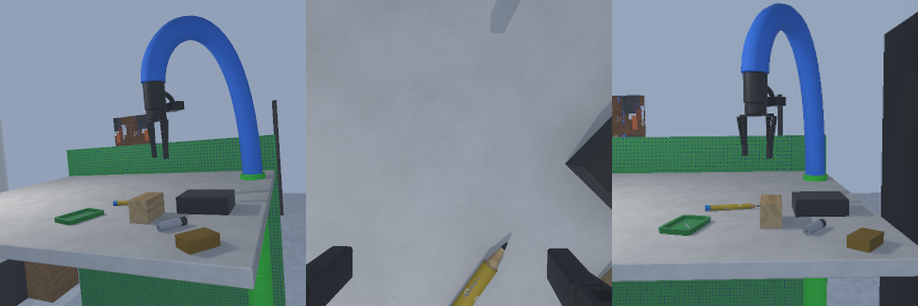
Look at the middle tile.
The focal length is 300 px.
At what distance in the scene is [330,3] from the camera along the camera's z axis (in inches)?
10.15

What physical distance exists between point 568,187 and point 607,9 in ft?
0.51

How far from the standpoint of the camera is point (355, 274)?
0.856 feet

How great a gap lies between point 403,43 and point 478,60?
0.07 meters

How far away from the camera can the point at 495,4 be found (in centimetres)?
25.1

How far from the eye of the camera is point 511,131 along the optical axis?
25.2 centimetres

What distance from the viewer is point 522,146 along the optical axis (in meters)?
0.25

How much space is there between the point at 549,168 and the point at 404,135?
0.413ft

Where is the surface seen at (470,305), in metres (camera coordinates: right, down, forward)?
(0.010, 0.124, 0.244)

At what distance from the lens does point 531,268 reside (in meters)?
0.25

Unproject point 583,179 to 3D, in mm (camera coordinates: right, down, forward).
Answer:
(102, 22, 240)

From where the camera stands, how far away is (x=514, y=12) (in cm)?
25.1

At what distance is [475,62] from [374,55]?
0.282ft

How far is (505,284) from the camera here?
0.26 meters

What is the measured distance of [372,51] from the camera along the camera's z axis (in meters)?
0.26

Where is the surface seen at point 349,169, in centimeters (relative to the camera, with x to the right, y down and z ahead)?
(-9.3, 1.4, 25.9)
